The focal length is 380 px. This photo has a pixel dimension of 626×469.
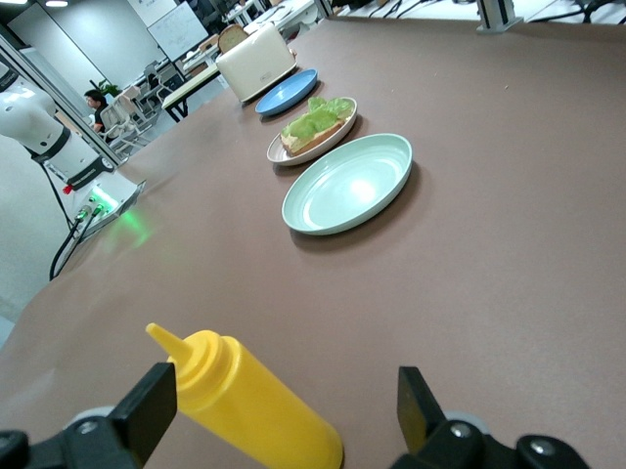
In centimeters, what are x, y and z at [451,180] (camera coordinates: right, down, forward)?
(15.9, -6.6, 44.3)

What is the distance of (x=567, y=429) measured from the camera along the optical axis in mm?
222

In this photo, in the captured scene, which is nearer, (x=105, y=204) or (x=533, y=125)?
(x=533, y=125)

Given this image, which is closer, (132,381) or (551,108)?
(551,108)

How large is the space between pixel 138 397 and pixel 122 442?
1.5 cm

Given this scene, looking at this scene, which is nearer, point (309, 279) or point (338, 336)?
point (338, 336)

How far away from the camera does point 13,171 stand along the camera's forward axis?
1413 mm

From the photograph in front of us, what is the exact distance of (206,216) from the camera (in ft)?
2.457

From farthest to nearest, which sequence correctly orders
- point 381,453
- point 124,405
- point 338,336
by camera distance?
1. point 338,336
2. point 381,453
3. point 124,405

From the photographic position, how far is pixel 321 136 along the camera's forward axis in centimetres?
68.8

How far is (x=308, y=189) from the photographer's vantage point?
1.923 ft

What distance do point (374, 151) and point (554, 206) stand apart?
0.277m

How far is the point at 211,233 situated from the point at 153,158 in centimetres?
90.2

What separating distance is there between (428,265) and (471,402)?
5.47 inches

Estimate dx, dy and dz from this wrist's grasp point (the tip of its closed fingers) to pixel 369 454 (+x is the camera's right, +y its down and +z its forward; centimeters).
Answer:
(4.9, 9.7, 10.5)

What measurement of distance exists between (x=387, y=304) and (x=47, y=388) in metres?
0.564

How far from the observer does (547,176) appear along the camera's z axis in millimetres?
371

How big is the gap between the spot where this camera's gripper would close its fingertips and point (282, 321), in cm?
25.9

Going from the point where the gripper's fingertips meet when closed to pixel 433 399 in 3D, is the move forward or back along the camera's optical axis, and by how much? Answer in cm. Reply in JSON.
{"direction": "back", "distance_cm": 4.2}

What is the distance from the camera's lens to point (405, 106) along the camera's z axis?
0.644 metres

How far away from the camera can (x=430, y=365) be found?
0.294 m

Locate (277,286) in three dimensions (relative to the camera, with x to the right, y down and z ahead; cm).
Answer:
(-4.7, 6.3, 46.9)

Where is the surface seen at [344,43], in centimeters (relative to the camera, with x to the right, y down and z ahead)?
(9.2, -60.2, 117.5)

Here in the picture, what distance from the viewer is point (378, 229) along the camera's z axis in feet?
1.471

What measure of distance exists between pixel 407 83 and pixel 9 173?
1.468m

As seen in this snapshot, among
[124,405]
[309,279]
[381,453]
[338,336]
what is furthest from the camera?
[309,279]

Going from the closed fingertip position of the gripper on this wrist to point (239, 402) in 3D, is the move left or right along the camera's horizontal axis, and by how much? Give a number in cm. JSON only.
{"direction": "left", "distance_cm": 3.0}
